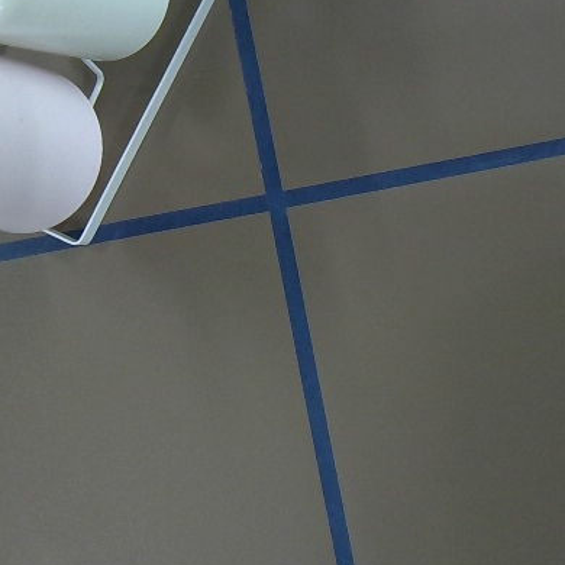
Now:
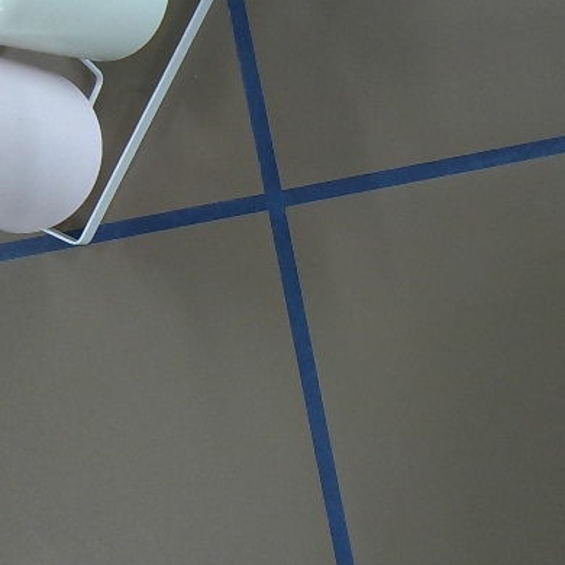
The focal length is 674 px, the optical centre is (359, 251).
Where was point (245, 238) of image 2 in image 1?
[246, 239]
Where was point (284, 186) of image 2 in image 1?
[285, 186]
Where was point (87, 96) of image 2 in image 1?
[88, 96]
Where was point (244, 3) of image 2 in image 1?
[245, 3]
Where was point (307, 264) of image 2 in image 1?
[308, 265]
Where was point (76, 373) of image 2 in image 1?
[75, 374]
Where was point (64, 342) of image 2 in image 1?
[64, 343]
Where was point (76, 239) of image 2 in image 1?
[75, 240]
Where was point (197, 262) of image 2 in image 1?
[198, 263]
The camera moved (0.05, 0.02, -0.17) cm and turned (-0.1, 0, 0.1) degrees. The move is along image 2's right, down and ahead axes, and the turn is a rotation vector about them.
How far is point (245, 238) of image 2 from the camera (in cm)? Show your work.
In image 1: (246, 239)
Lens distortion: small
Corrected for the turn = (246, 239) rotated by (0.1, 0, -0.1) degrees = (246, 238)
Disparity in x = 246 - 245 = 1 px, too small to triangulate
Depth by eye ≈ 38.9 cm
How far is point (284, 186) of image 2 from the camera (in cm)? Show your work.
In image 1: (285, 186)
Lens distortion: small
Corrected for the turn = (285, 186) rotated by (0.1, 0, -0.1) degrees = (285, 185)
Disparity in x = 285 - 284 = 1 px, too small to triangulate
Depth by eye ≈ 38.9 cm
